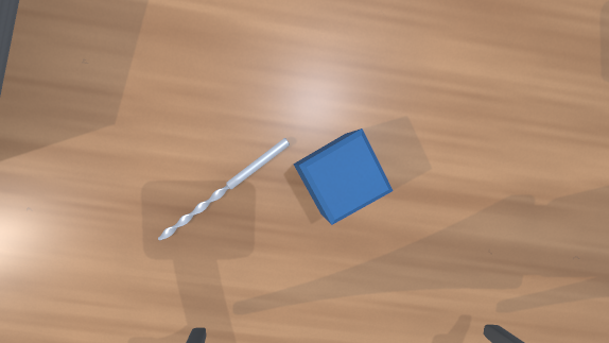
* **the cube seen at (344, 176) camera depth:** 8.5 cm
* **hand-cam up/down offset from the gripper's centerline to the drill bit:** Up: 5.2 cm
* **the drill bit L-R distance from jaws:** Left: 4.2 cm
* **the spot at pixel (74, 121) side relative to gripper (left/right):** Left
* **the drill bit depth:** 10.3 cm
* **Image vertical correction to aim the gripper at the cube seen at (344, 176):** Up
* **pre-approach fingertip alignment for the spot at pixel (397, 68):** Right: 1.6 cm, up: 9.2 cm
